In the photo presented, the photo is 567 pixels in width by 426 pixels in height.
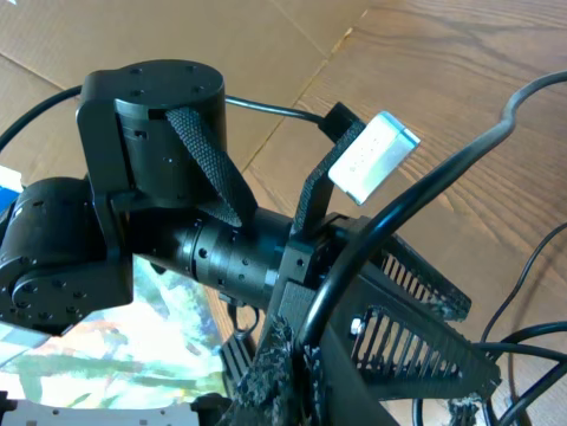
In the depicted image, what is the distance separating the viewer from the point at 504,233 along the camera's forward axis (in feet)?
1.483

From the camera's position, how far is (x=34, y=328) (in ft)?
0.690

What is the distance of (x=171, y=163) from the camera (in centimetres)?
18.1

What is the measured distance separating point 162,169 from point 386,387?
0.141 meters

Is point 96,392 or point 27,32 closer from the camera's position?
point 27,32

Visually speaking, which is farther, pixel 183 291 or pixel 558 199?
pixel 183 291

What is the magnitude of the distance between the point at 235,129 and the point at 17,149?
1.421 ft

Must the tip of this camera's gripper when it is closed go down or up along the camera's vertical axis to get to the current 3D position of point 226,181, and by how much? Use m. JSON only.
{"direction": "up", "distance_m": 0.050}

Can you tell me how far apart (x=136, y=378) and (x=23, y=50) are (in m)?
0.897

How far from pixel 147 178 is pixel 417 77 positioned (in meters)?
0.598

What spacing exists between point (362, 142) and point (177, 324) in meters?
1.039

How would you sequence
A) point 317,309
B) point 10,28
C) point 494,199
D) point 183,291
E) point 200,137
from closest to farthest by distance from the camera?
1. point 317,309
2. point 200,137
3. point 494,199
4. point 10,28
5. point 183,291

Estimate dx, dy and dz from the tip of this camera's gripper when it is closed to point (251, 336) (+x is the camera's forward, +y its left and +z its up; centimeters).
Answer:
(59.4, 5.9, -18.7)

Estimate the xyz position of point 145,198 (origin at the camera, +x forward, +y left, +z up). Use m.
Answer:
(0.195, 0.070, 0.007)

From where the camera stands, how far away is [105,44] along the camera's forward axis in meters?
0.703

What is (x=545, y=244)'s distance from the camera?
0.417 metres

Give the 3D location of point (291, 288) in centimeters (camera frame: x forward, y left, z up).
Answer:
(17.6, -0.4, -3.4)

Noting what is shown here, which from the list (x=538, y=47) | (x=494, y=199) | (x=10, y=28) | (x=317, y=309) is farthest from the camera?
(x=10, y=28)

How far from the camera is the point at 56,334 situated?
0.217 metres

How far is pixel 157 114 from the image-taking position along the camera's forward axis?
0.166 m

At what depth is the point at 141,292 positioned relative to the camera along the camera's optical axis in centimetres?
100.3

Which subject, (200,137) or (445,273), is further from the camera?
(445,273)

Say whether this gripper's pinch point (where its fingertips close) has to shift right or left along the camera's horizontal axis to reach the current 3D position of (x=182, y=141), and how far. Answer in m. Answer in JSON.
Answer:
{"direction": "left", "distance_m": 0.047}

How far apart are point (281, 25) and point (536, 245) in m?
0.638

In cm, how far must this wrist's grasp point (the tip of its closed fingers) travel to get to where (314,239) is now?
10.0

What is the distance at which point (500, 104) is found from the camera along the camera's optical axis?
0.524 metres

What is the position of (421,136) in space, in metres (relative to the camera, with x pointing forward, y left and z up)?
(0.599, -0.217, 0.120)
